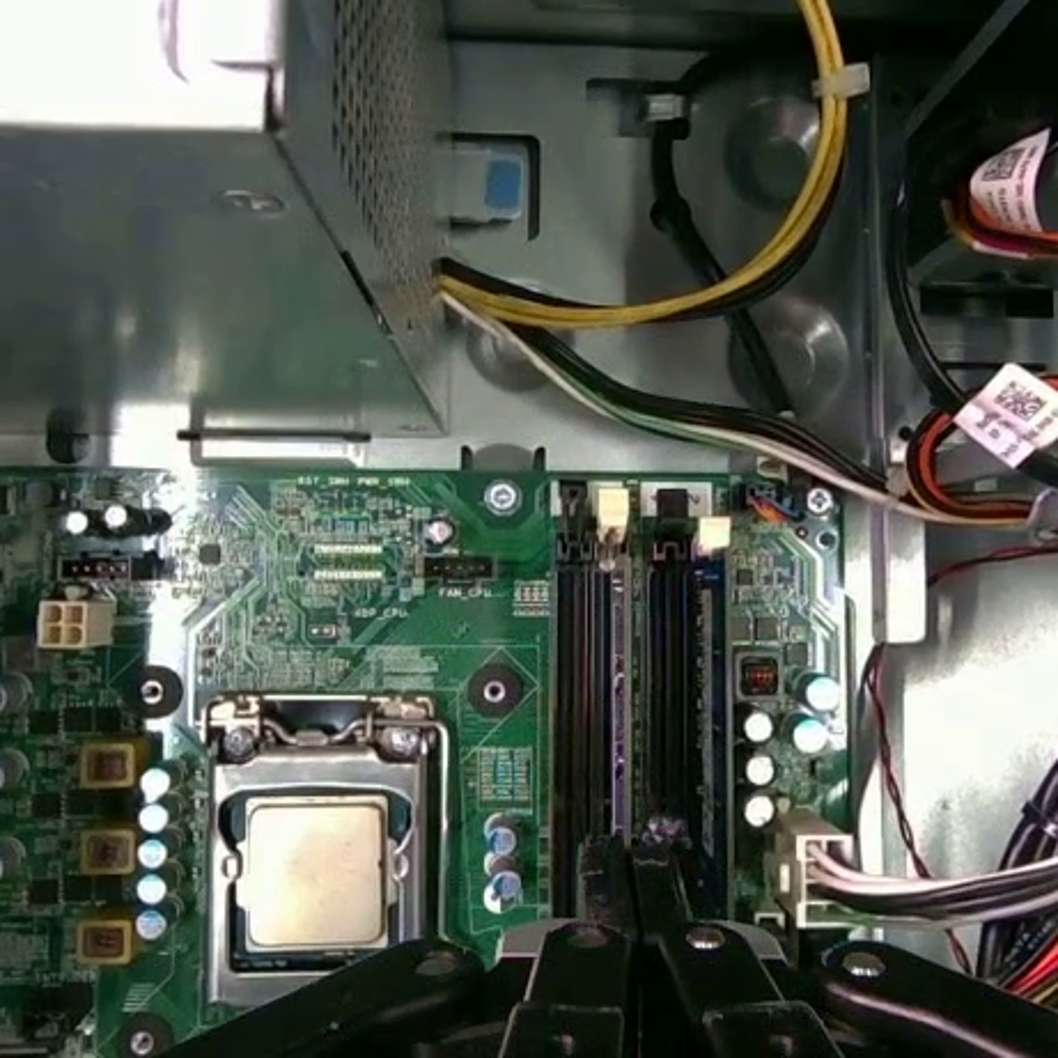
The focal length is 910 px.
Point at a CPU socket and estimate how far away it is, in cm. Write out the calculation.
Position in the image: (329, 788)
Opposite edges: (209, 851), (446, 851)
Apparent span = 446 - 209 = 237 px
Real span ≈ 5.0 cm
Depth = focal length * real span / apparent span = 910 * 5.0 / 237 = 19.2 cm
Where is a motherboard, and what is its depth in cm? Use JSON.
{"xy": [200, 735], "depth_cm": 19.7}
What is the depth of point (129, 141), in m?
0.07
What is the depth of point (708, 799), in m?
0.19
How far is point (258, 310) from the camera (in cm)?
11.2
